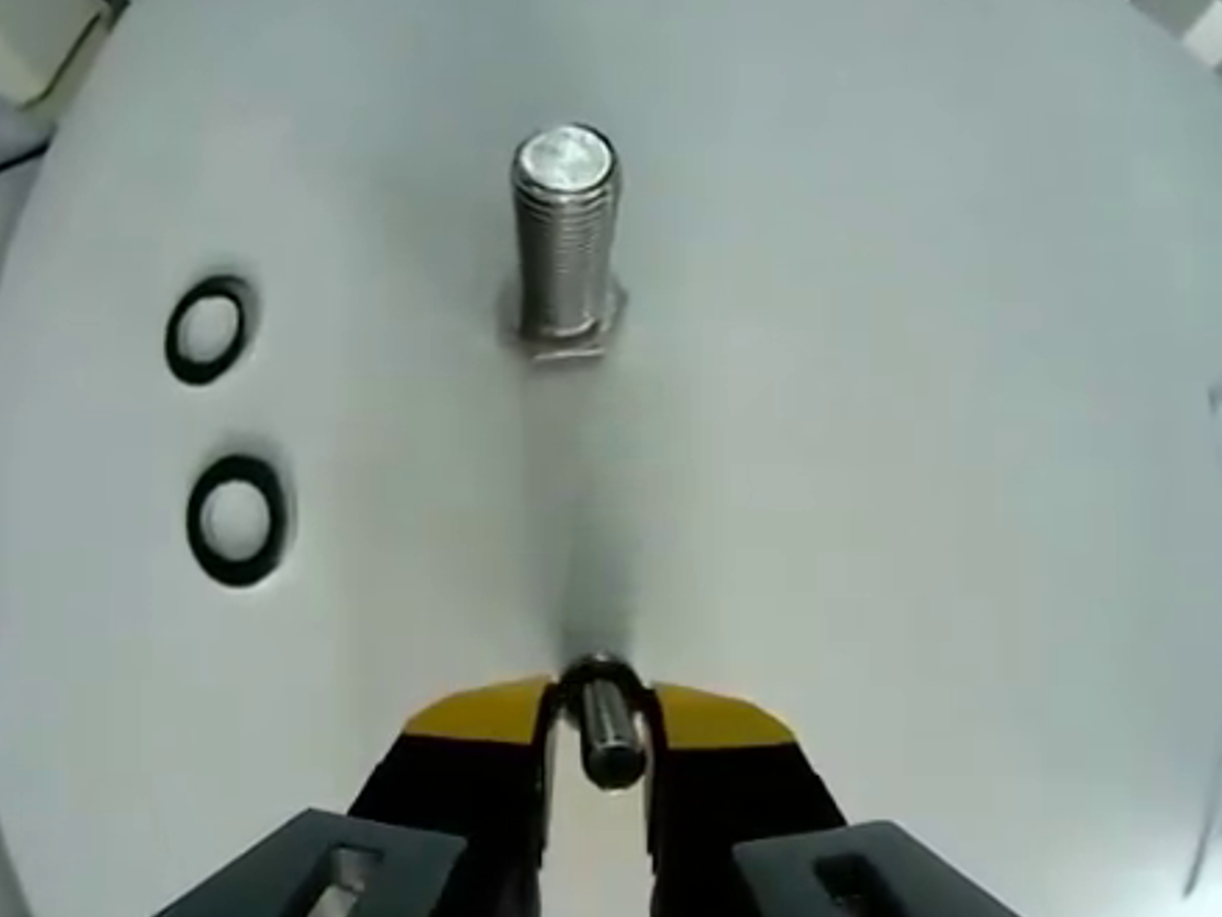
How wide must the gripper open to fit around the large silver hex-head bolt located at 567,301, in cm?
Approx. 1.8 cm

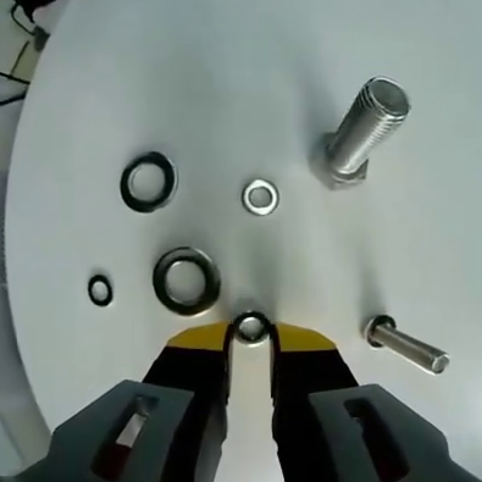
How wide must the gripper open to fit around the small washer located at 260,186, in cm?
Approx. 1.9 cm

